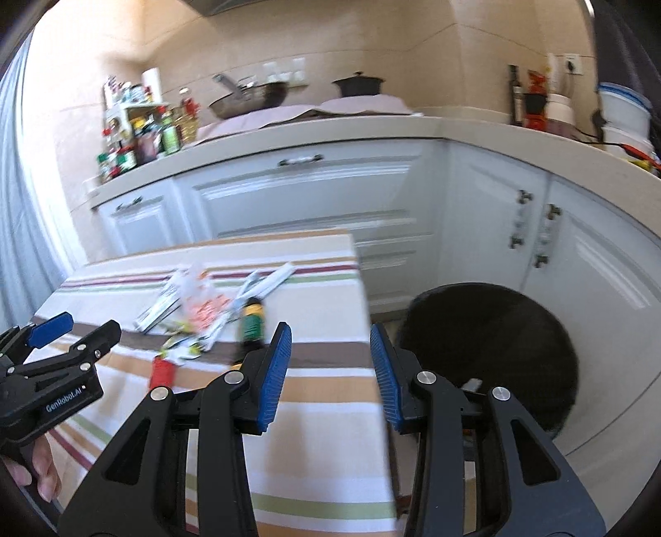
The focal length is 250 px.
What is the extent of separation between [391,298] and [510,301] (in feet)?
1.98

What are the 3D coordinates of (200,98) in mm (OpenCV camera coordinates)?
(-647, -826, 929)

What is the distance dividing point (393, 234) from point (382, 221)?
60 mm

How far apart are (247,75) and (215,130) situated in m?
0.50

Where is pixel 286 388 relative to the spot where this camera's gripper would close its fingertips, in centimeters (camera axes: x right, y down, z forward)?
(-3.6, 5.9, 5.3)

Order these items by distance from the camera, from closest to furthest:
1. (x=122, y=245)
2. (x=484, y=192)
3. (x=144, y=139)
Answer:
(x=484, y=192), (x=144, y=139), (x=122, y=245)

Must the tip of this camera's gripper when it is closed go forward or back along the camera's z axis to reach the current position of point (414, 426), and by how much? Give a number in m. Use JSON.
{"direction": "back", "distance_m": 0.065}

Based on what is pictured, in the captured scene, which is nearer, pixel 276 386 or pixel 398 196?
pixel 276 386

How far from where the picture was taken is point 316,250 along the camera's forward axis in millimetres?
369

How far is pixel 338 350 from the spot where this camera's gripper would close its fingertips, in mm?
88

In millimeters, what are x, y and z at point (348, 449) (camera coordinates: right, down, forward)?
(11, 120, 135)

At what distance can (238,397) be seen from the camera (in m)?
0.07

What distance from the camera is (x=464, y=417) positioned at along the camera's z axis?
6.3 cm

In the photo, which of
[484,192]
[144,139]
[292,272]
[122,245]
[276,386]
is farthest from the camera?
[122,245]

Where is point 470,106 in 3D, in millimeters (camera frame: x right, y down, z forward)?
(447, -515, 612)

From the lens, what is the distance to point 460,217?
64.0cm

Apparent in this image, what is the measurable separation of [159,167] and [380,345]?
0.79 meters

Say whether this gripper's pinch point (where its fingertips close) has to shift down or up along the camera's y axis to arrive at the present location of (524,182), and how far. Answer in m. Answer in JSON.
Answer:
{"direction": "up", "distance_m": 0.193}

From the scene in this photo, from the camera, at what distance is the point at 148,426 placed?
50mm

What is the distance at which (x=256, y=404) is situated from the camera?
2.71 inches

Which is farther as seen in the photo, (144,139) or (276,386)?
(144,139)

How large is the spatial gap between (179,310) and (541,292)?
58.2 centimetres

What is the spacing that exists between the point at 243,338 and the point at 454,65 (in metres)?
0.95

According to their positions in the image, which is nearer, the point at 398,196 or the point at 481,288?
the point at 481,288

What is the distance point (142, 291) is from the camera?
32.2cm

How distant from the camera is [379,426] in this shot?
0.483ft

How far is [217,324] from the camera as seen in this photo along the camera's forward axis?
0.24 meters
